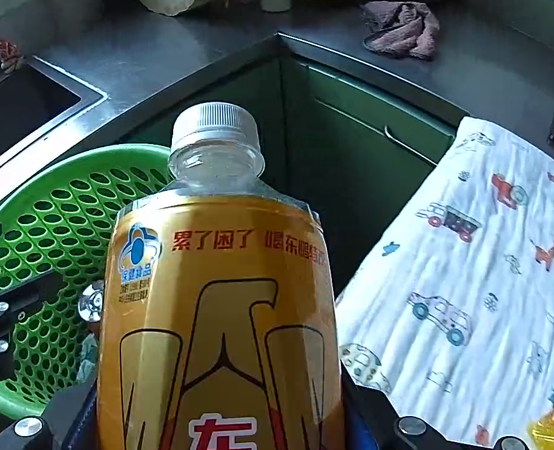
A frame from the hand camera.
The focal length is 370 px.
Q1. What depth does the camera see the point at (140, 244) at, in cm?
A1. 8.3

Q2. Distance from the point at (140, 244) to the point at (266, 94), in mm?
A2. 586

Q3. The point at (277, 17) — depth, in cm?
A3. 60.6

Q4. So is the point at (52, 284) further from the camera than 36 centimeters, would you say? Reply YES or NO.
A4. NO

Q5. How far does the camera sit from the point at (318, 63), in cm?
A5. 55.7

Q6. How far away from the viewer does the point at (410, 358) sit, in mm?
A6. 220

